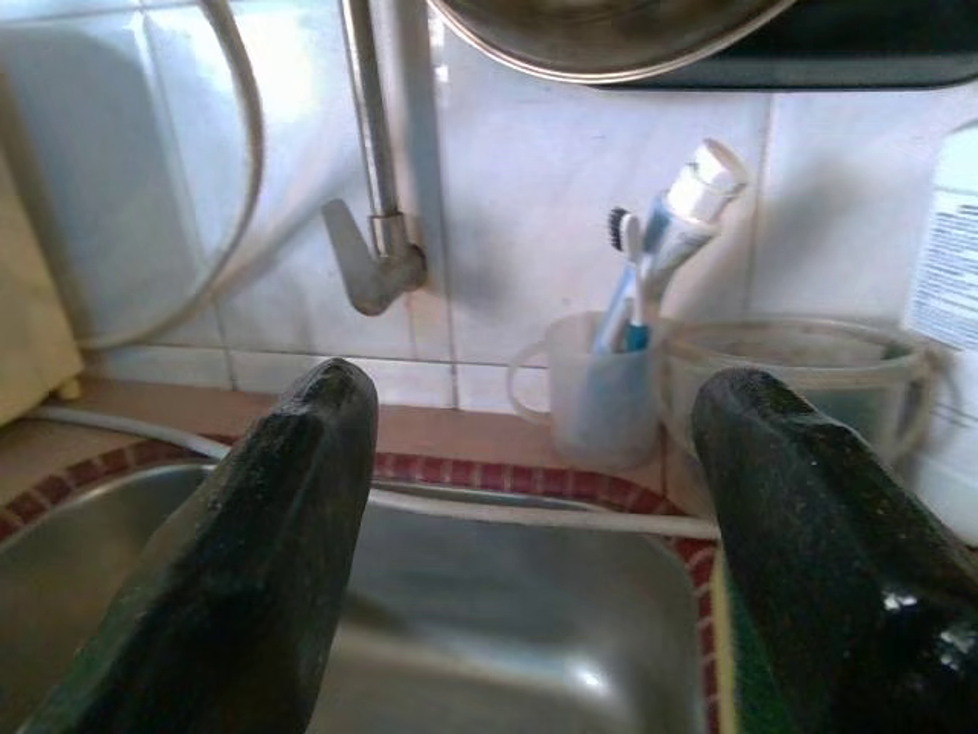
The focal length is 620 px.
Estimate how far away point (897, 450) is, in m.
0.29
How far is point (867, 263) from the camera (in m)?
0.34
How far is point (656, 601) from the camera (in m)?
0.33
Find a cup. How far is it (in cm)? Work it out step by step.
Position in the image: (602, 419)
Endpoints: (541, 341), (653, 449)
Size in the image = sqrt((653 - 541)^2 + (449 - 341)^2) = 156 px
True size: about 9.3 cm
Depth = focal length * true size / size in the image = 620 * 9.3 / 156 = 37.0 cm
